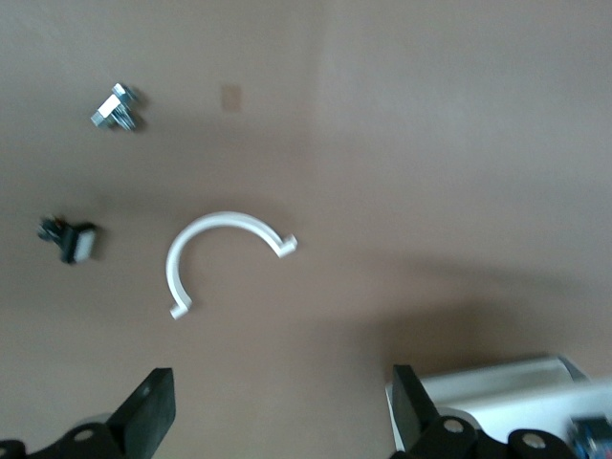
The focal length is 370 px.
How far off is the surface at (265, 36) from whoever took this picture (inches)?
16.5
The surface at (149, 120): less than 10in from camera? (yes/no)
no
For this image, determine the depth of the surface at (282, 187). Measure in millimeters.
476
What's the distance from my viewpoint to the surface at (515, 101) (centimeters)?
45.1
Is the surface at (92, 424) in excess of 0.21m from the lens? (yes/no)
no
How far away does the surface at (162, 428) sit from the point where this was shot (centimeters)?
13.5
